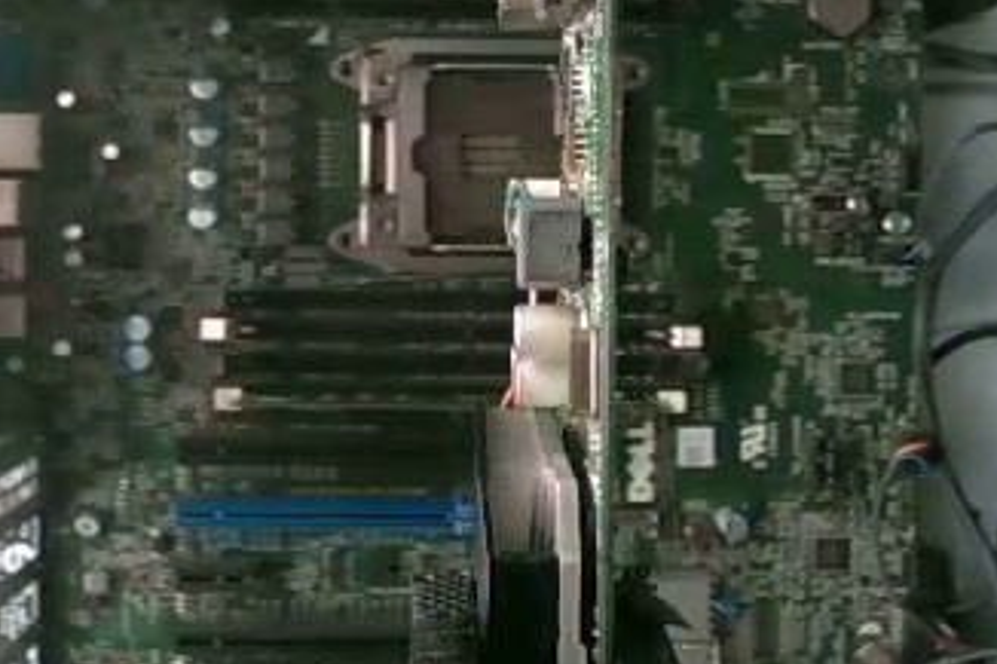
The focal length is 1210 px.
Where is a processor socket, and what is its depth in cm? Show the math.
Location: (457, 111)
Edge pixels: (446, 38), (446, 273)
Apparent span = 273 - 38 = 235 px
Physical span ≈ 7.6 cm
Distance from the camera = focal length × physical span / apparent span = 1210 × 7.6 / 235 = 39.1 cm
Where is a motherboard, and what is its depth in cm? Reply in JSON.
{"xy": [258, 117], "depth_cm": 39.1}
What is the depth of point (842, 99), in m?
0.397
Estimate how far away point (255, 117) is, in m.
0.390
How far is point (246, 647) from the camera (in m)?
0.391
